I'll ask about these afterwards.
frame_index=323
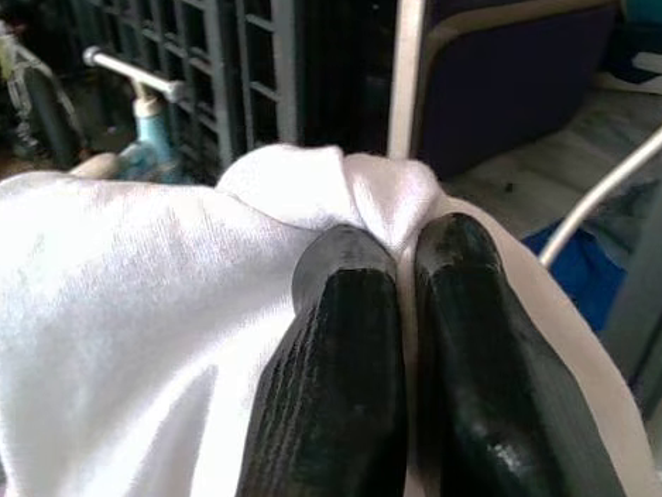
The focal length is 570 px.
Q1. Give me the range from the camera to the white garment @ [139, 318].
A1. 10.3 cm

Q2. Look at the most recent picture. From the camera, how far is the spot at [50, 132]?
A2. 120.2 cm

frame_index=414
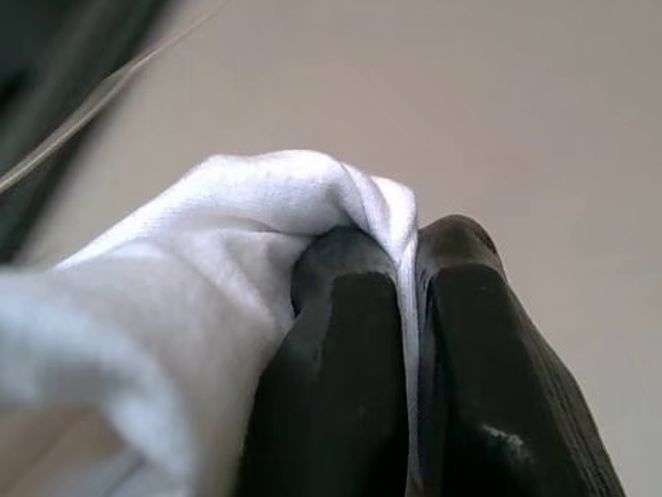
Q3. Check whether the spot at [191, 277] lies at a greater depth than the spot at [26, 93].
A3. no

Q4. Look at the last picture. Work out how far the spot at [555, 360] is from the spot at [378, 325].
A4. 2.0 cm

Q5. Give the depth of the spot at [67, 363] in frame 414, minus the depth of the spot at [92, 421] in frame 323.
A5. -3.9 cm

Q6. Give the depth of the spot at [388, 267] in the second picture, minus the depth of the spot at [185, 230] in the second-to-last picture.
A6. -2.1 cm

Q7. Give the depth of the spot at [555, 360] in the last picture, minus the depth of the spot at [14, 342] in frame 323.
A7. -4.0 cm

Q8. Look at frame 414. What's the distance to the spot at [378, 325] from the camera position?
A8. 6.7 cm

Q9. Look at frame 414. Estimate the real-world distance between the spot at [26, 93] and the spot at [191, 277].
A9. 93.1 cm

